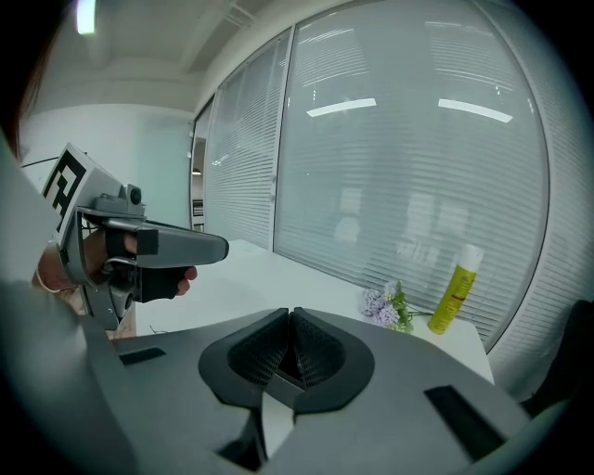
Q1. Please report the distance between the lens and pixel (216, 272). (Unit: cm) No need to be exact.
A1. Around 48 cm

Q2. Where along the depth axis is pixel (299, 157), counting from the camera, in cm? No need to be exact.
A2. Around 56 cm

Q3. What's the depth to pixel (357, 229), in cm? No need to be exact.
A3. Around 47 cm

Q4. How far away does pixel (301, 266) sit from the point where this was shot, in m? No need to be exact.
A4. Around 0.61 m

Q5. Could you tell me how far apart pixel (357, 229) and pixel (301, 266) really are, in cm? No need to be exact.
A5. Around 29 cm

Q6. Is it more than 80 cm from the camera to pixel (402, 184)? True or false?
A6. False

